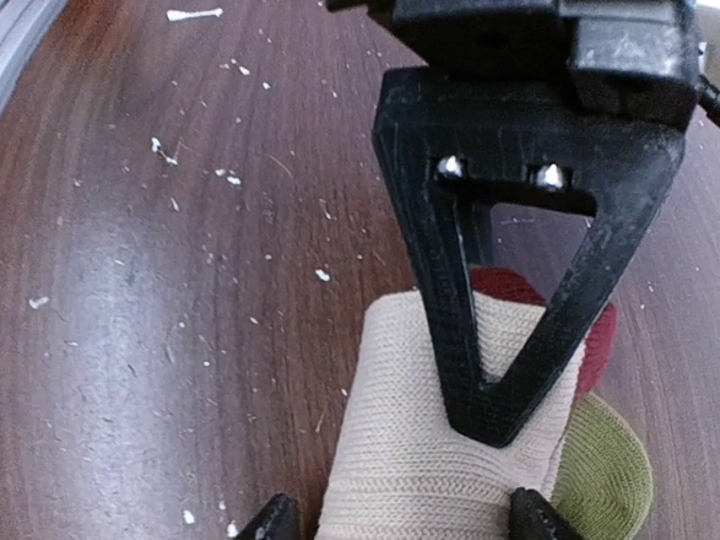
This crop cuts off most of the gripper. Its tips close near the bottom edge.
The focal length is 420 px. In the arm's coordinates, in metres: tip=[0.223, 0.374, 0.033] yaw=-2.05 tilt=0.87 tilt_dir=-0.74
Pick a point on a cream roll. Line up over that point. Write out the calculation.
Cream roll: at (417, 491)
Going straight down, the gripper lands at: (404, 515)
Offset right in the image: about -0.001 m
Offset up in the image: about 0.007 m
Image right, in the arm's axes = (cos(yaw), sin(yaw)) = (cos(-2.05), sin(-2.05)) = (-0.461, -0.887)
Image up, in the arm's axes = (-sin(yaw), cos(yaw)) = (0.887, -0.461)
Move = offset right * image right + offset up * image up = -0.001 * (-0.461, -0.887) + 0.007 * (0.887, -0.461) = (0.007, -0.002) m
Goal = tip + move = (0.223, 0.374) + (0.007, -0.002) = (0.230, 0.372) m
Distance to move = sqrt(0.007^2 + (-0.002)^2) = 0.007 m
Already lined up (within 0.02 m)? 0.007 < 0.02, so yes
